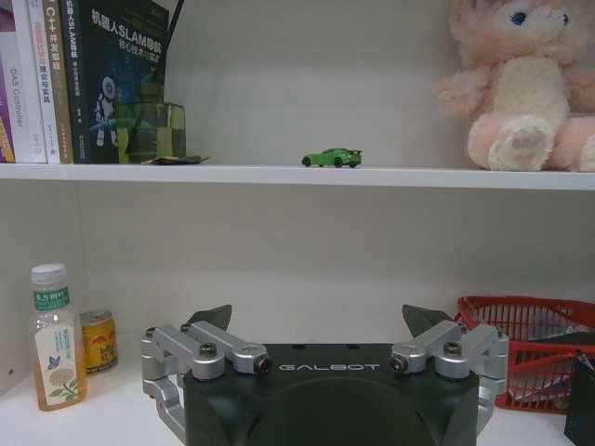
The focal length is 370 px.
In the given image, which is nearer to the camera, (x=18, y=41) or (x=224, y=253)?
(x=18, y=41)

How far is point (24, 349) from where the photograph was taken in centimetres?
58.6

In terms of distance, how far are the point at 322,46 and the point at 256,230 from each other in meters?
0.338

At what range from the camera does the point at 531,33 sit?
471mm

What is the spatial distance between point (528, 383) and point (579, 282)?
25.7cm

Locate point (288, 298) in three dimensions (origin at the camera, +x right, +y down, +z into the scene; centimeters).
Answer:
(-2.0, 13.4, 69.9)

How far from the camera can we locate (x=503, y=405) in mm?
531

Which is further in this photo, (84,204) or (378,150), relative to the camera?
(84,204)

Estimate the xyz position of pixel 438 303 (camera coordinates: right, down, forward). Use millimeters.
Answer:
(258, 139, 676)

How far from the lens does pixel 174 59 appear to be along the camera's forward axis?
25.07 inches

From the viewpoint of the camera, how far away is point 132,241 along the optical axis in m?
0.707

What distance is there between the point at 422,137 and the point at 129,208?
55.1cm

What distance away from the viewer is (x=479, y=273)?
66.0cm

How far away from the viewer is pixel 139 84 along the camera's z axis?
0.528 metres

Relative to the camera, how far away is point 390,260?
26.34 inches

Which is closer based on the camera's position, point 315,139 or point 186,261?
point 315,139

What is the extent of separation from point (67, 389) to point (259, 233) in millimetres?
376

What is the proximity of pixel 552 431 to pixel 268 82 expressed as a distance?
672 millimetres

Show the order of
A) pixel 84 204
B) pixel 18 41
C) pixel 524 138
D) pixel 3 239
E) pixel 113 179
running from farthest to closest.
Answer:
pixel 84 204 > pixel 3 239 > pixel 18 41 > pixel 113 179 > pixel 524 138

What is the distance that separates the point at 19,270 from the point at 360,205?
56.6 cm

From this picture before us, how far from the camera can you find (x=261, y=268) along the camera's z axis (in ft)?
2.273

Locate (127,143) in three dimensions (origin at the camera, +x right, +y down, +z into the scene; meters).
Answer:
(-0.257, -0.127, 0.546)

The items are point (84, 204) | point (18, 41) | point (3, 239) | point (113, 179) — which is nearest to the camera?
point (113, 179)
